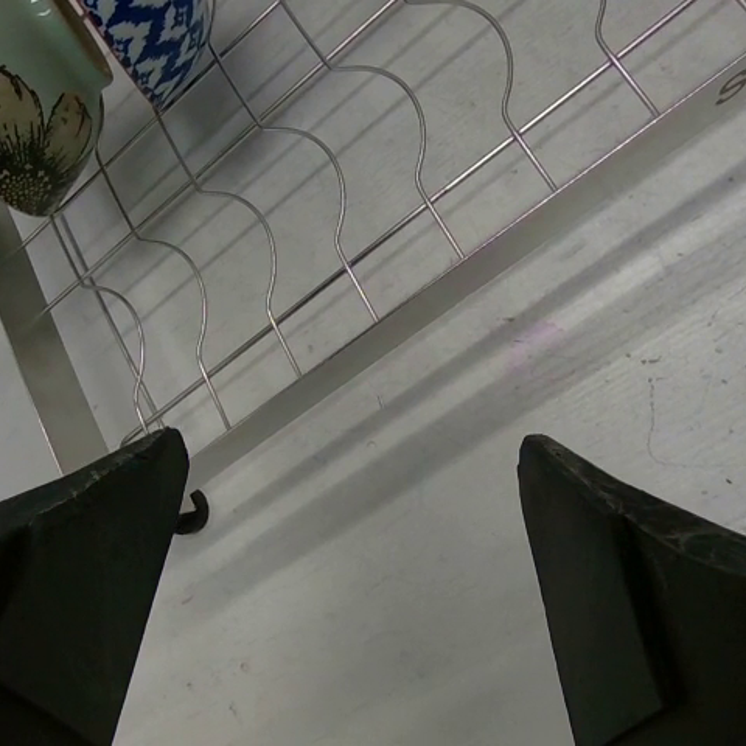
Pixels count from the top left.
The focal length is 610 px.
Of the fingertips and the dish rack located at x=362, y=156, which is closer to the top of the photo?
The dish rack located at x=362, y=156.
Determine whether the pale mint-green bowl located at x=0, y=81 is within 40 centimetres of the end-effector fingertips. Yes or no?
Yes.
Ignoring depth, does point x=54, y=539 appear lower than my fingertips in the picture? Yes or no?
Yes.
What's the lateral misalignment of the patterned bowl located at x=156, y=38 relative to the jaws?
7.9 centimetres left.
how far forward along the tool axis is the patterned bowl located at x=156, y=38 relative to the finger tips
16.9 centimetres.
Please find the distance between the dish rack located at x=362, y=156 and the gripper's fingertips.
18.6 centimetres.
